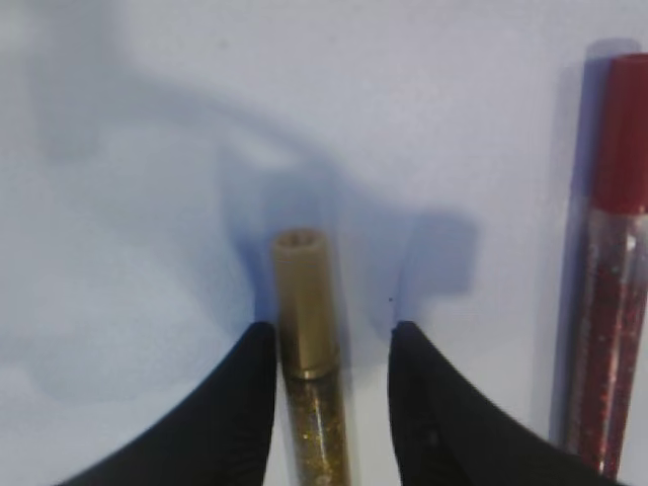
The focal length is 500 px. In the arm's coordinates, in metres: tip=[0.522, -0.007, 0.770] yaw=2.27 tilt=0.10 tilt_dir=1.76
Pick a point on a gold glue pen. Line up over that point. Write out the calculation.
Gold glue pen: at (306, 344)
Going straight down, the gripper lands at: (334, 357)
Gap right in the picture ≈ -0.007 m
Gap up in the picture ≈ 0.009 m
Picture right, in the arm's axes = (cos(yaw), sin(yaw)) = (cos(2.27), sin(2.27)) = (-0.644, 0.765)
Picture up, in the arm's axes = (-sin(yaw), cos(yaw)) = (-0.765, -0.644)
Move = gap right × picture right + gap up × picture up = -0.007 × (-0.644, 0.765) + 0.009 × (-0.765, -0.644) = (-0.002, -0.011) m
New position = tip + move = (0.522, -0.007) + (-0.002, -0.011) = (0.520, -0.018) m
Length of the move = √((-0.002)² + (-0.011)²) = 0.011 m
Lined up before moving (within 0.02 m)? 0.011 < 0.02, so yes
